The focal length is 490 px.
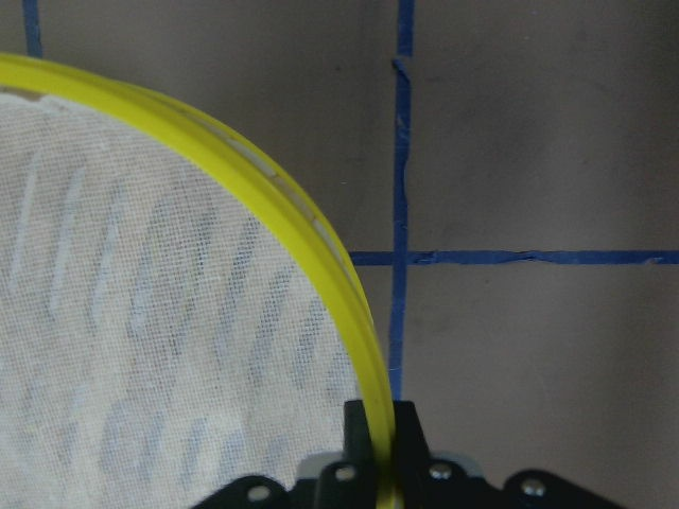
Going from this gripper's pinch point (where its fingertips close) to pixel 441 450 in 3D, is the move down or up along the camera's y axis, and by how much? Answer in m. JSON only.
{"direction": "down", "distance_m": 0.093}

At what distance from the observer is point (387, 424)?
0.431ft

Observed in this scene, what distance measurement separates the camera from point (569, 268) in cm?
34.8

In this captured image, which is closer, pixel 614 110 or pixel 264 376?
pixel 264 376

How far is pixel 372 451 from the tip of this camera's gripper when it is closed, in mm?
32

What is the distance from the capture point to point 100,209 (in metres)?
0.15

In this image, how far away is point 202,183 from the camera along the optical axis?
149mm

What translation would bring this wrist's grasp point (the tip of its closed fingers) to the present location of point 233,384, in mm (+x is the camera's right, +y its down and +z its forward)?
(-48, -14, 7)

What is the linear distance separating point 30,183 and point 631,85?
0.34m

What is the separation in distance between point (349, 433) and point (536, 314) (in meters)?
0.26

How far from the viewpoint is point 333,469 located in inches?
4.54

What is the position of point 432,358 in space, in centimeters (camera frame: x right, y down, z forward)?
(6.7, 7.7, 36.4)

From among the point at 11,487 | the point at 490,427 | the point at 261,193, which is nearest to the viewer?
the point at 261,193

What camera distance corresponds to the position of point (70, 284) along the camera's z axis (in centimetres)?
16.2

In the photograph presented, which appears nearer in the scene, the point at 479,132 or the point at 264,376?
the point at 264,376

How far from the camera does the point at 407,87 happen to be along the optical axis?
323 millimetres

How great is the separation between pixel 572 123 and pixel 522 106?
3.6cm

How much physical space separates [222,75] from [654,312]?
343mm

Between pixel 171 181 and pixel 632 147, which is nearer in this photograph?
pixel 171 181

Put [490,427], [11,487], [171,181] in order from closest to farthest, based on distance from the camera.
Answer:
[171,181] < [11,487] < [490,427]

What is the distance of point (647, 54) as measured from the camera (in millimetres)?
317

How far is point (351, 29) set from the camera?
1.036ft

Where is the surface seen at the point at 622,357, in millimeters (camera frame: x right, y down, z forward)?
(206, 76, 362)

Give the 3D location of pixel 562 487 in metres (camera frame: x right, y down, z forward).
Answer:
(0.048, 0.050, 0.106)

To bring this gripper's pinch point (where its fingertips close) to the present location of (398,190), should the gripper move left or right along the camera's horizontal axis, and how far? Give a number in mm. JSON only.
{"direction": "right", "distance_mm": 27}

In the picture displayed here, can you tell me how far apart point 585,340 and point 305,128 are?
0.825ft

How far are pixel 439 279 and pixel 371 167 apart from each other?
0.09 meters
